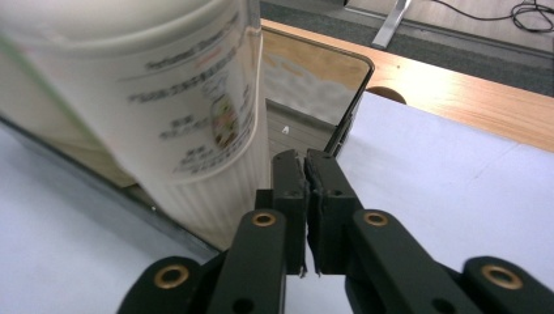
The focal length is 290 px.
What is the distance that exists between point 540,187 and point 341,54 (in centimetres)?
18.5

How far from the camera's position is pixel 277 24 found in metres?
0.353

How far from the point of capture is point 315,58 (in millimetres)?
210

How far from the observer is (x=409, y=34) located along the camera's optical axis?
1320 millimetres

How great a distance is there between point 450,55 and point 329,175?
1.440 metres

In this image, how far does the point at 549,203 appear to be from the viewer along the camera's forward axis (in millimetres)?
210

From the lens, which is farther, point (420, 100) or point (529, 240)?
point (420, 100)

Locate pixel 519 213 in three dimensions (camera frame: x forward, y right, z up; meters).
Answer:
(0.206, 0.177, -0.042)

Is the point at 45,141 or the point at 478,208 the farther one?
the point at 478,208

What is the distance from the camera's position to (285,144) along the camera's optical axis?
0.799 feet

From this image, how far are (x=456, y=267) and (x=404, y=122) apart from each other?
4.88 inches

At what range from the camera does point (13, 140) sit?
0.837 ft

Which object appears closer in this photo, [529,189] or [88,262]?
[88,262]

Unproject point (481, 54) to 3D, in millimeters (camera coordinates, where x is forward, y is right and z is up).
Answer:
(1235, 899, 448)

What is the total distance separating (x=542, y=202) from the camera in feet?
0.689

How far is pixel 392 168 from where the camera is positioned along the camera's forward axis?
22.9 centimetres

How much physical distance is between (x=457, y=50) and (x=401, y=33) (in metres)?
0.254

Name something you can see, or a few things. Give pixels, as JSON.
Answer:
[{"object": "cream bottle", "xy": [175, 118]}]
